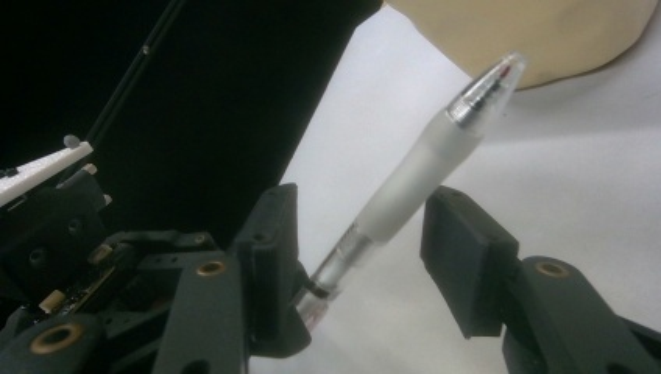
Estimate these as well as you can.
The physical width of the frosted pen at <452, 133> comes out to one centimetre.
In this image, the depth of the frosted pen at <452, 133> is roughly seven centimetres.
